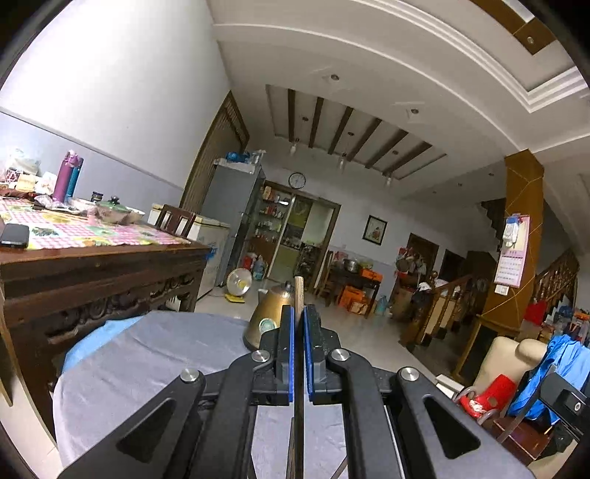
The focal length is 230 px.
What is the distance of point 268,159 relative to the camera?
193.04 inches

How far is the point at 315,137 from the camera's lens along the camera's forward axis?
3652 mm

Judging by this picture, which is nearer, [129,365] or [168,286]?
[129,365]

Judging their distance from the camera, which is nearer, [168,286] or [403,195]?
[168,286]

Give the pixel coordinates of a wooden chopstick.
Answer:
[298,294]

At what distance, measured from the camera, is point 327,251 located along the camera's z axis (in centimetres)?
495.3

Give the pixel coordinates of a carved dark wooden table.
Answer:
(92, 272)

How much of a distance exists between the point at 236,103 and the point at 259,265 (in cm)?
305.9

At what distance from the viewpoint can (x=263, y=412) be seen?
0.380 m

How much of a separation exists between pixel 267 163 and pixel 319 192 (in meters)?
1.356

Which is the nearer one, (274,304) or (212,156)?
(274,304)

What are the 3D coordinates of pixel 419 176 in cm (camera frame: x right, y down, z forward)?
(226.3, -139.4, 350.4)

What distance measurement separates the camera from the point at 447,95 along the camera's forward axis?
1398mm

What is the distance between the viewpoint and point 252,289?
3645 millimetres

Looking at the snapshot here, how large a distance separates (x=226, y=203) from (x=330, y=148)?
2.161 meters

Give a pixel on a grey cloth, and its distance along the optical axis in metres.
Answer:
(147, 361), 0.380 metres

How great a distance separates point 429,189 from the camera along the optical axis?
13.308 feet

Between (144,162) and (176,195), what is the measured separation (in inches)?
30.82

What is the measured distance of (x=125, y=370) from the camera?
31.6 cm

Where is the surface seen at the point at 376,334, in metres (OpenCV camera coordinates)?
(1.293, 1.290, 3.262)
